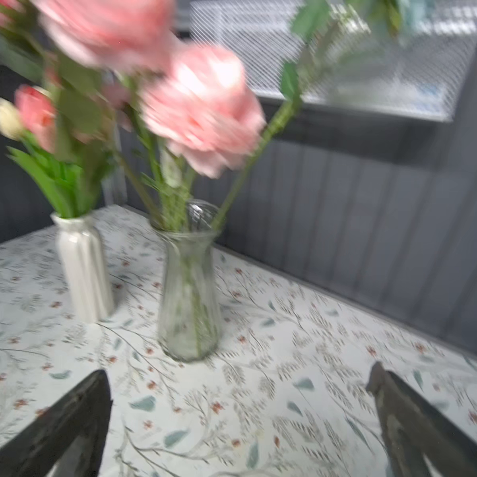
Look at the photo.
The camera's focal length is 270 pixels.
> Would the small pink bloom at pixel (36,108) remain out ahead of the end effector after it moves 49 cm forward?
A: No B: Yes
A
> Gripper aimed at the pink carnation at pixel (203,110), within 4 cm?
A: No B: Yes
A
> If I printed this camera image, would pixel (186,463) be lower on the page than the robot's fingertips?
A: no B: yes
B
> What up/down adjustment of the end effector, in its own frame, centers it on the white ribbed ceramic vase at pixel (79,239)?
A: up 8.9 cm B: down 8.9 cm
B
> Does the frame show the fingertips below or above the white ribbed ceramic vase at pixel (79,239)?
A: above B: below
B
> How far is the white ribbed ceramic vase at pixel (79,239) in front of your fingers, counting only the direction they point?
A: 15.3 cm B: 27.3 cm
B
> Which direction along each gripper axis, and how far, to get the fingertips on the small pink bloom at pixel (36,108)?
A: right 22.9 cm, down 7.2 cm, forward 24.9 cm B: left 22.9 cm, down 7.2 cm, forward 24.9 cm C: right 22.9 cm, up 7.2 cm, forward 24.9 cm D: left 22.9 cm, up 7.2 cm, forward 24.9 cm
D
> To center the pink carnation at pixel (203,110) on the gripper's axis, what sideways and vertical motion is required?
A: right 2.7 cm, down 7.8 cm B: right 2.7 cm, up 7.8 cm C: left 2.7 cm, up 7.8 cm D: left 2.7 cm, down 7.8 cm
C
